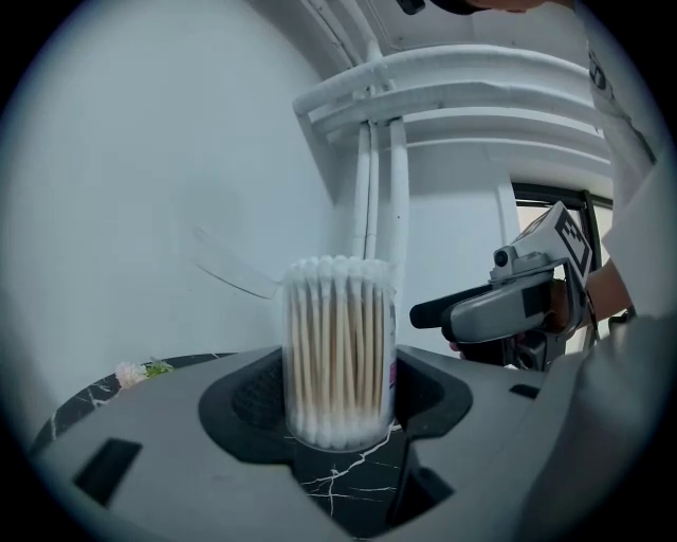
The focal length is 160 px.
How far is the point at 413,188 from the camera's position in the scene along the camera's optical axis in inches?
34.79

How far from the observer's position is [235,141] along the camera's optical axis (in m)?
0.482

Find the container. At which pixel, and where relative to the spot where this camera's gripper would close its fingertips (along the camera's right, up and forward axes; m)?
(340, 360), offset (-0.007, 0.014, -0.045)

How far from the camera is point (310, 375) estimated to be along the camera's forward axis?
0.066m

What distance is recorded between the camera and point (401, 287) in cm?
68.1

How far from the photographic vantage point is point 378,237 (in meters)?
0.761

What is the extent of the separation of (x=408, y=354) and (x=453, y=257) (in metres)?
0.911

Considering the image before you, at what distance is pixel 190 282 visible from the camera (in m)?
0.421

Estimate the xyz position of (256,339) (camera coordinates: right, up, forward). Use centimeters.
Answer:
(-37.2, -31.3, 64.3)

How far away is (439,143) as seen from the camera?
2.605 feet

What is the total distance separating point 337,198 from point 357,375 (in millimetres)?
1211

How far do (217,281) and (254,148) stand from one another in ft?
1.948

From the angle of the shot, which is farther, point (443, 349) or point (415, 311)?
point (443, 349)

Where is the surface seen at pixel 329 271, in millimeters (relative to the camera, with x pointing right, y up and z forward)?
(-4, -1, 71)

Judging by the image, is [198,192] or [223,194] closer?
[198,192]

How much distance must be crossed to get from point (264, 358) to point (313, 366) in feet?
0.077

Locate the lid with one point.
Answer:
[234, 266]

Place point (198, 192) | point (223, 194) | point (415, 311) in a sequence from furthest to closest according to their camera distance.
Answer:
point (223, 194) → point (198, 192) → point (415, 311)

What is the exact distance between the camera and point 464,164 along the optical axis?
0.719 m
